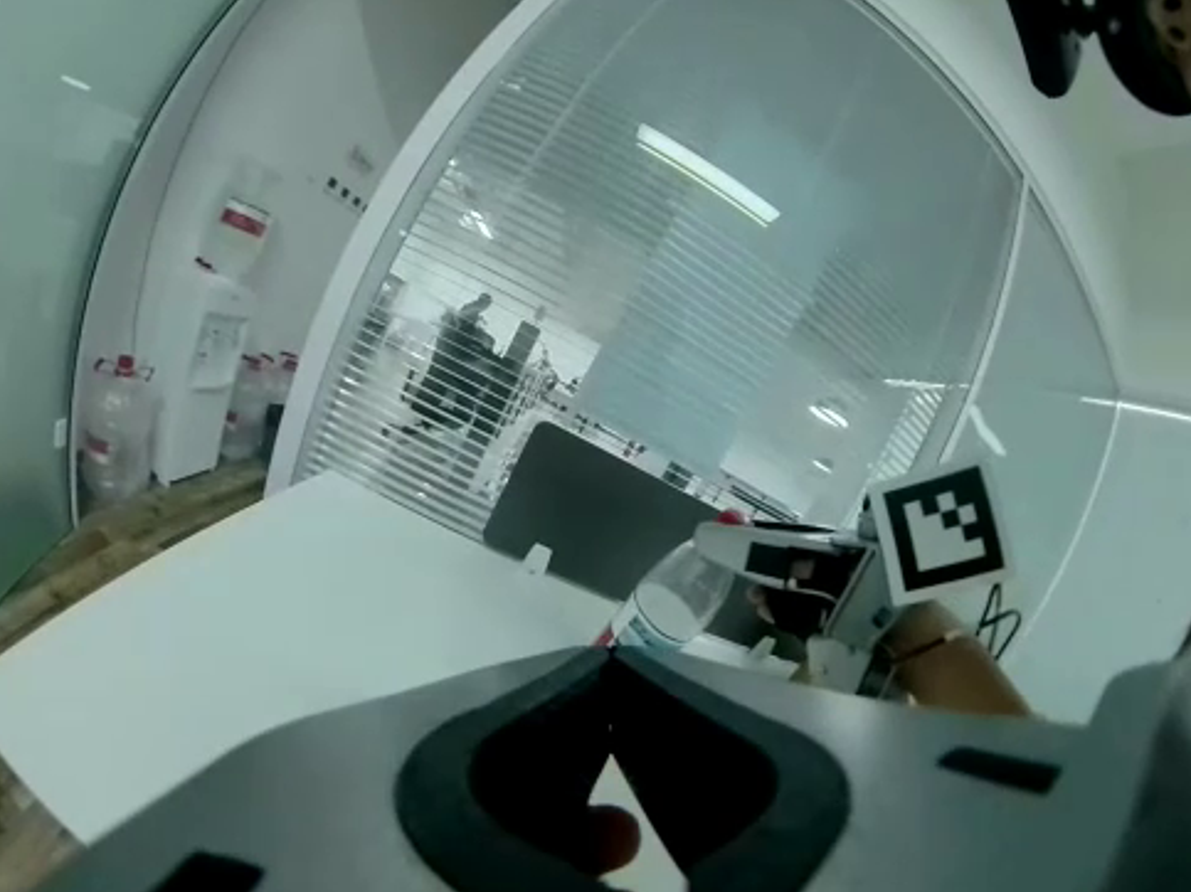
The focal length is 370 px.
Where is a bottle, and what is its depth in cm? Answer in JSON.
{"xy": [684, 592], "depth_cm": 27.1}
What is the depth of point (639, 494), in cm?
63.1
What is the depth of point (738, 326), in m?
0.665
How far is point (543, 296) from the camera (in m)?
0.608
